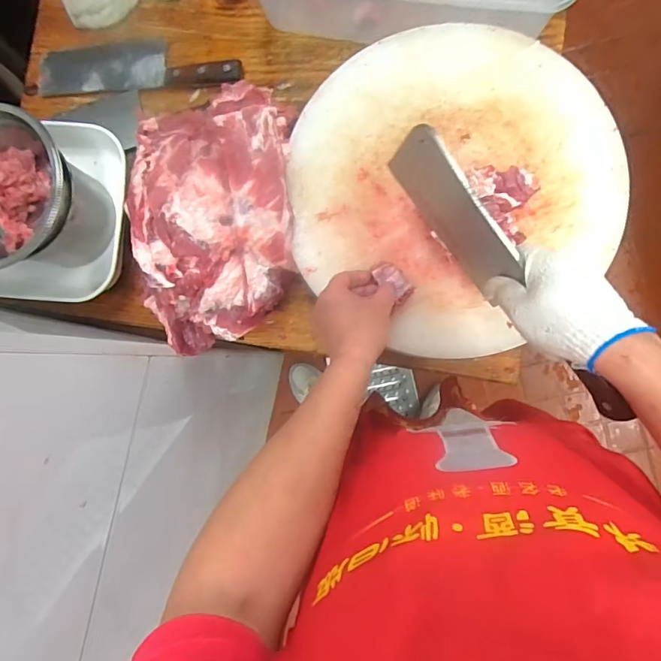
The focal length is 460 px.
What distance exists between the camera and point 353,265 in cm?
57.7

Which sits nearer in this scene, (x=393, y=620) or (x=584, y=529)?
(x=393, y=620)

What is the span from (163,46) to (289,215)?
39.1 centimetres

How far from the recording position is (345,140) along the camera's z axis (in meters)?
0.60

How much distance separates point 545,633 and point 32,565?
1.445ft

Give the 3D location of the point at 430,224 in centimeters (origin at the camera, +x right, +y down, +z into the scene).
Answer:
(11.4, -12.1, 53.0)

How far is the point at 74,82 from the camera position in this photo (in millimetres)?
755

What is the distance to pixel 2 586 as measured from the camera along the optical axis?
1.300ft

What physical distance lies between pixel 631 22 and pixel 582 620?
202.7 centimetres

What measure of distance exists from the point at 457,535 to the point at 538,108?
52.8 cm

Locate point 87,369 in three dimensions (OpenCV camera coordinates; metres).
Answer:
(-0.238, 0.039, 0.454)

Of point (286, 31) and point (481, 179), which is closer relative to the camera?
point (481, 179)

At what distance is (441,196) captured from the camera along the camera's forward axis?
0.47 metres

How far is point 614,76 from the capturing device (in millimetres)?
1652

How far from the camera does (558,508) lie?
0.954ft

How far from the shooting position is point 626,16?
1.58 metres

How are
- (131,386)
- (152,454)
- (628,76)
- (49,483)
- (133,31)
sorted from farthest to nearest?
(628,76), (133,31), (152,454), (131,386), (49,483)

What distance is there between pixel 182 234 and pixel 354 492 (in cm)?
34.1

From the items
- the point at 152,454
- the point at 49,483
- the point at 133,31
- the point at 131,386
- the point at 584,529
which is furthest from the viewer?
the point at 133,31

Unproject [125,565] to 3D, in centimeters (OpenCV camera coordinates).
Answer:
(-28.4, 32.7, 64.5)

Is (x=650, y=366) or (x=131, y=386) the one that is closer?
(x=650, y=366)

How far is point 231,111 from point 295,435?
15.85 inches

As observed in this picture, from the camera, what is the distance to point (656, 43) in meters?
1.56
